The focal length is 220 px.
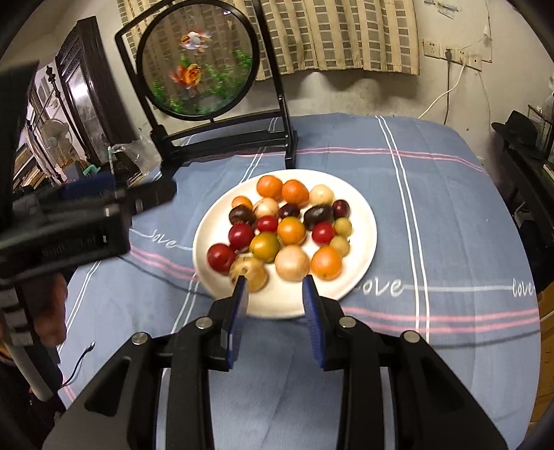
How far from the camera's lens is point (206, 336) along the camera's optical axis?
69mm

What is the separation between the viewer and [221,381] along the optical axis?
19.6cm

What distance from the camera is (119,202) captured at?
0.236ft

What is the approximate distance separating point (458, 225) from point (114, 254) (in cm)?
37.8

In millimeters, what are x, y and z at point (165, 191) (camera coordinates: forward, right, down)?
(120, -69, -21)

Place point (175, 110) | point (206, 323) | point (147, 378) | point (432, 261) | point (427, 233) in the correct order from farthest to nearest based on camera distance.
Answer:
1. point (175, 110)
2. point (427, 233)
3. point (432, 261)
4. point (206, 323)
5. point (147, 378)

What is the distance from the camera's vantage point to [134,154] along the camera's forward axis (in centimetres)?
97.2

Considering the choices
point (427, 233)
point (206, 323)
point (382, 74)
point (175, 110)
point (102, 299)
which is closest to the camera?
point (206, 323)

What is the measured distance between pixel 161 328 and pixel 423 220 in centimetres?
41.1

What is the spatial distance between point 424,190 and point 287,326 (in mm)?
298

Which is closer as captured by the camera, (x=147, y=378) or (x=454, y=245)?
(x=147, y=378)

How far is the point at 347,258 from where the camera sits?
26.3cm

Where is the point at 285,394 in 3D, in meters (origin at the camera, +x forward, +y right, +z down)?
(0.175, 0.009, 0.176)

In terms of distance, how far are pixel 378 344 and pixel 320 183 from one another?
11.89 inches

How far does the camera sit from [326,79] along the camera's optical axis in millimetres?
837

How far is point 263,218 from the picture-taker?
30.5 cm

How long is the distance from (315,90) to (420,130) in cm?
66.2

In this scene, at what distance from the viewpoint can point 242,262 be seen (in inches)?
10.06

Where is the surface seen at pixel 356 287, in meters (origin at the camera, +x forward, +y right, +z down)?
(0.241, 0.096, 0.075)

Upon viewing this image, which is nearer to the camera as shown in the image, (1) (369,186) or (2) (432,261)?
(2) (432,261)

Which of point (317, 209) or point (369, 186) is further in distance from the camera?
point (369, 186)

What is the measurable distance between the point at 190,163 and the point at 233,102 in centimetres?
23.2

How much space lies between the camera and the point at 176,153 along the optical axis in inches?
20.84
